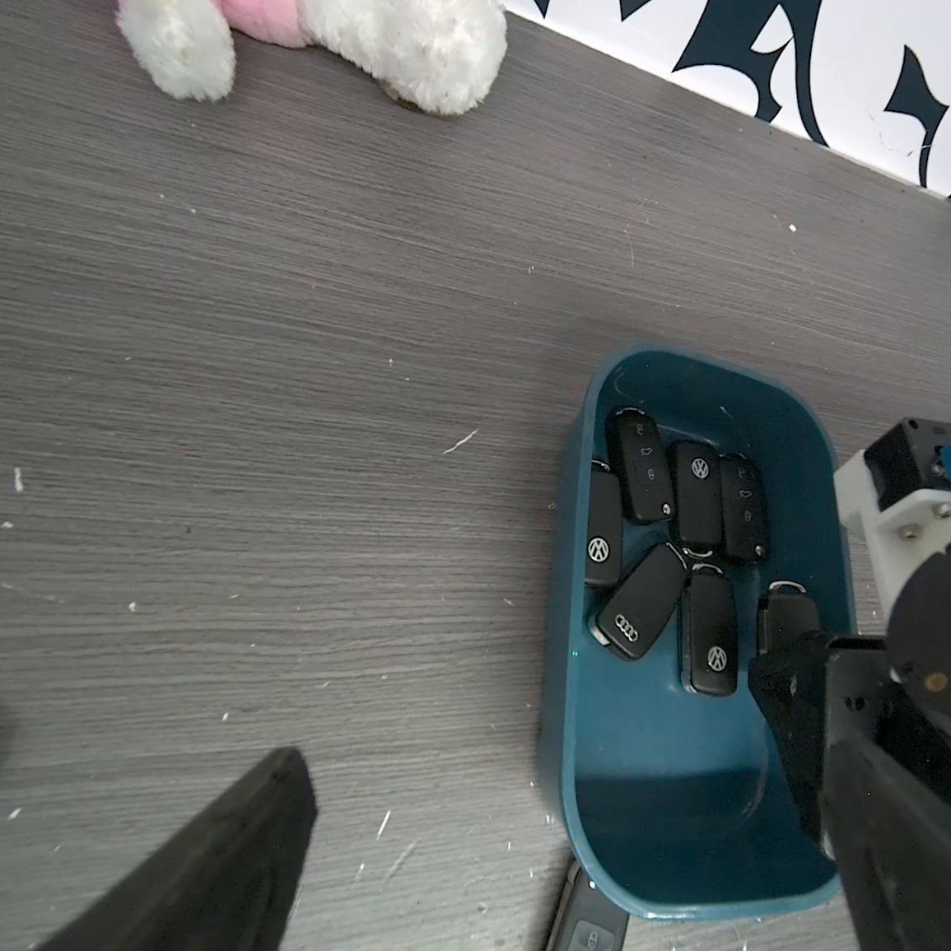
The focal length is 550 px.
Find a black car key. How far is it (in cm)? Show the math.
Location: (627, 624)
Endpoints: (610, 647), (680, 555)
Size in the image = √((680 − 610)² + (647 − 555)²) = 116 px
Actual size ≈ 6.7 cm
Distance = focal length × actual size / size in the image = 550 × 6.7 / 116 = 31.8 cm
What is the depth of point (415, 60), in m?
0.282
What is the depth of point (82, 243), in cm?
26.6
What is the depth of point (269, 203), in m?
0.308
